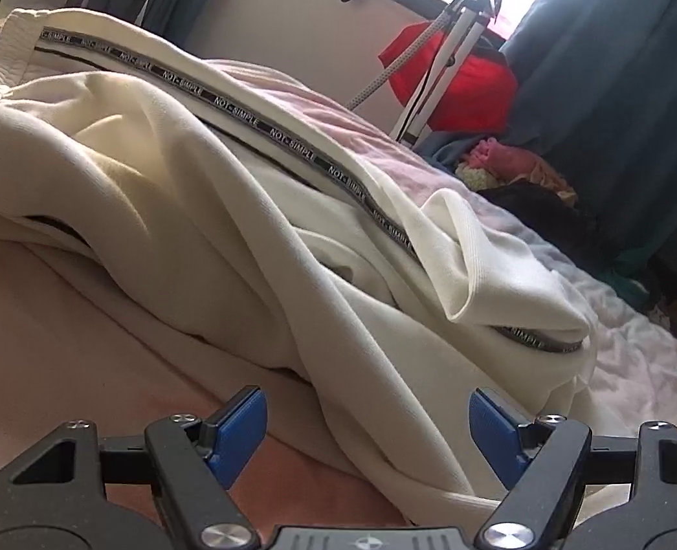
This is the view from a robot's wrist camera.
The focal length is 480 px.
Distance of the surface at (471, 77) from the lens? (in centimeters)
124 cm
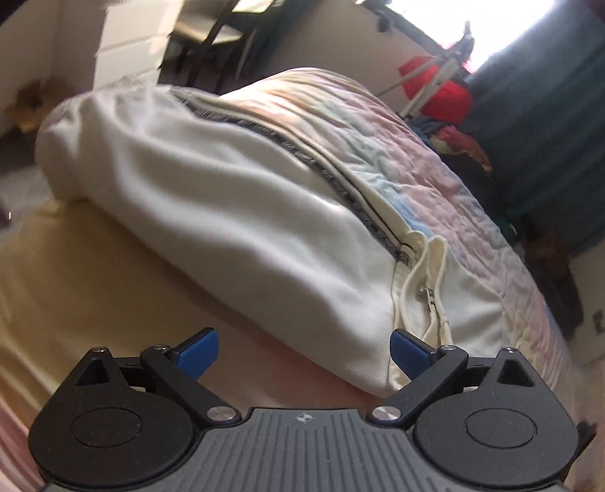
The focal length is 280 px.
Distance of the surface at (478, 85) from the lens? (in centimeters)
112 cm
